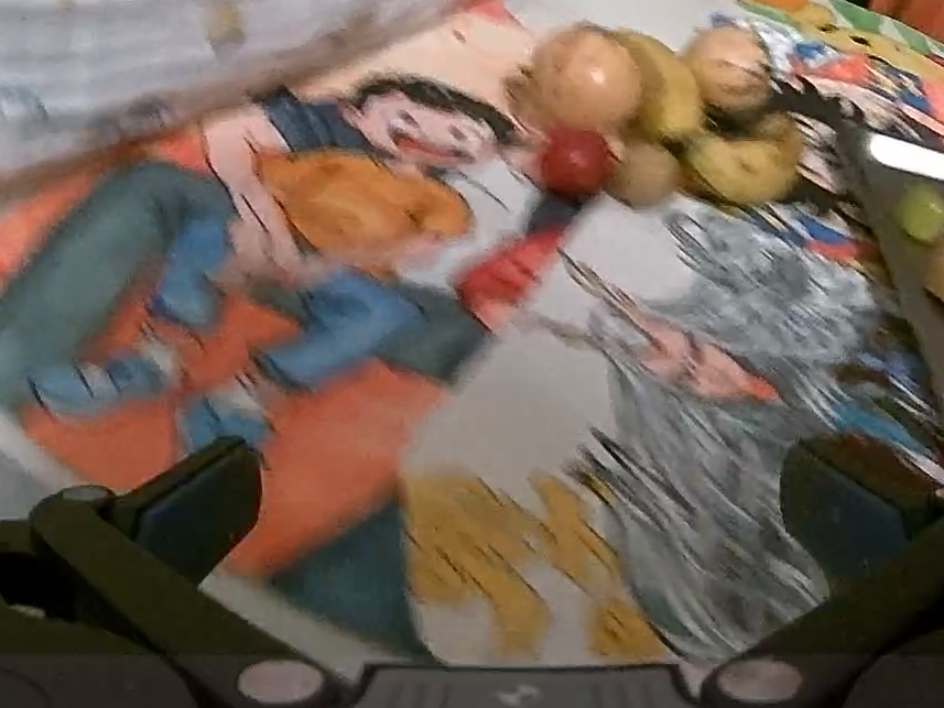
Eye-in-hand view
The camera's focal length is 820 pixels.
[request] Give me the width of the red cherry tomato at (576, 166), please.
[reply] 0.029 metres
